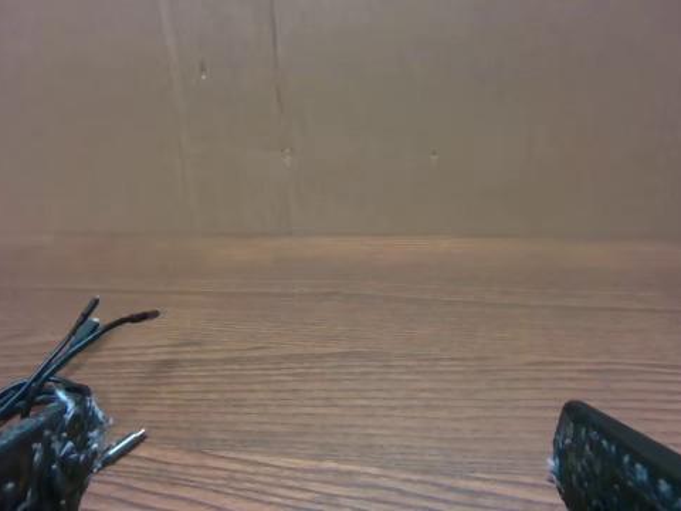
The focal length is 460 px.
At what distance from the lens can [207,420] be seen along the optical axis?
34.6 cm

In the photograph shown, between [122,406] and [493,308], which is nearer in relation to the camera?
[122,406]

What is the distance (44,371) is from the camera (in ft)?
1.22

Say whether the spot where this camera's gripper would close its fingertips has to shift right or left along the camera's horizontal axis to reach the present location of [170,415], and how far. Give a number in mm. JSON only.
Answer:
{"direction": "left", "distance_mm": 129}

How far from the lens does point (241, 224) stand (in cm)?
65.6

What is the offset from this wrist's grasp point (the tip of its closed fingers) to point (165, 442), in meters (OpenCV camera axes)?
(-0.125, 0.100, 0.234)

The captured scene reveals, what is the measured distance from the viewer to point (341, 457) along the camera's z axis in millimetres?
310

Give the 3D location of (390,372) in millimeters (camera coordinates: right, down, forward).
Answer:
(42, 97, 384)

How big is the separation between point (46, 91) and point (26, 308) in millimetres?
302

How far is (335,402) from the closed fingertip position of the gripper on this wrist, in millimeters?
273

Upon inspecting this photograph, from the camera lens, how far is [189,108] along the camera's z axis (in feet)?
1.95

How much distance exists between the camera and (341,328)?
44.5cm

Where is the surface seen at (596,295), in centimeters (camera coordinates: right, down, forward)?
(26.3, 4.1, 47.4)

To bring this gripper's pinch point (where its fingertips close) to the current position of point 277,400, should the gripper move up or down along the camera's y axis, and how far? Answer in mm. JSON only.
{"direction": "down", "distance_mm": 80}

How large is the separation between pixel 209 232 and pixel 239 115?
0.578ft

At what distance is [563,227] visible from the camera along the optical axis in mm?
596

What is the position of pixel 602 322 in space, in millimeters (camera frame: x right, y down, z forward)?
(244, 63, 430)

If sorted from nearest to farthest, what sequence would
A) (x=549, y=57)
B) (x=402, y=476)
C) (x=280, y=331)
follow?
(x=402, y=476) → (x=280, y=331) → (x=549, y=57)

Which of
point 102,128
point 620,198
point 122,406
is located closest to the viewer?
point 122,406

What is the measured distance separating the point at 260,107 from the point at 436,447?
450 millimetres

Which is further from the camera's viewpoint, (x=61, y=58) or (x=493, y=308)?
(x=61, y=58)

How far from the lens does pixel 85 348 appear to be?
1.423 feet

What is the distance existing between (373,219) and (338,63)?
20.3 cm

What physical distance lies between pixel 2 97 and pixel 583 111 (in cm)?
75.8

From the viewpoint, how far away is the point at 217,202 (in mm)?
646

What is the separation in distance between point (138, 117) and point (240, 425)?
0.46 meters

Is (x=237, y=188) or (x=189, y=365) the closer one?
(x=189, y=365)
